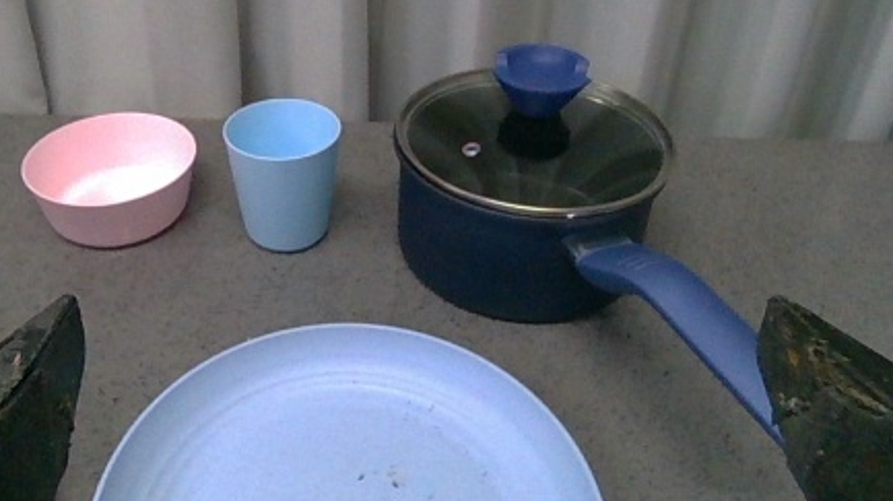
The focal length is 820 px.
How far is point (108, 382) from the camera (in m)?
0.463
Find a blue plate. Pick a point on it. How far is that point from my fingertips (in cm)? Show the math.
Where the fingertips would meet: pixel (401, 317), depth ≈ 10.0 cm
Blue plate: pixel (347, 485), depth ≈ 39.8 cm
Ahead = object depth - fingertip depth = 39.8 - 10.0 = 29.8 cm
Right of the fingertips ≈ -0.3 cm
Down from the fingertips ≈ 14.9 cm
Distance = √(ahead² + right² + down²) = √(29.8² + (-0.3)² + 14.9²) = 33.3 cm
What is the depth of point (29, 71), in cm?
70.7
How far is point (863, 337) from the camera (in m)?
0.497
